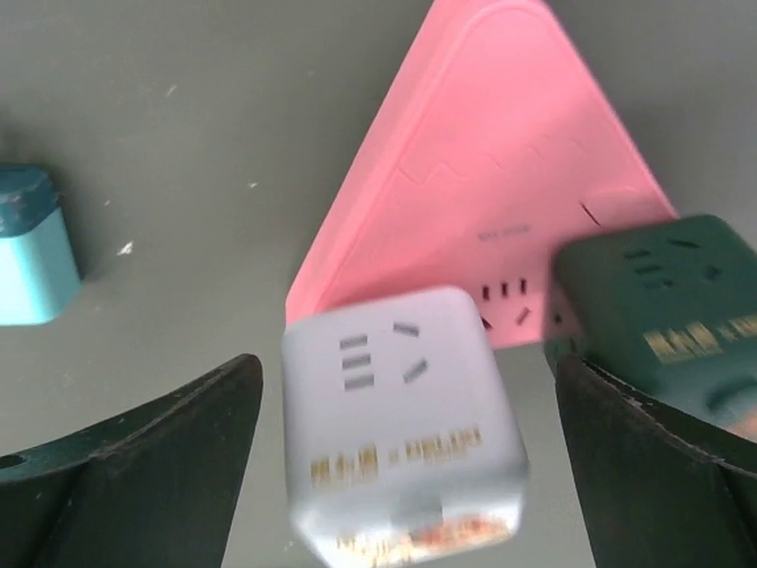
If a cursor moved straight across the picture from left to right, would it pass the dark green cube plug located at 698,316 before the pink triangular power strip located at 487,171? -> No
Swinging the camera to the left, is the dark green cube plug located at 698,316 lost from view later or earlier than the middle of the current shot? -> Earlier
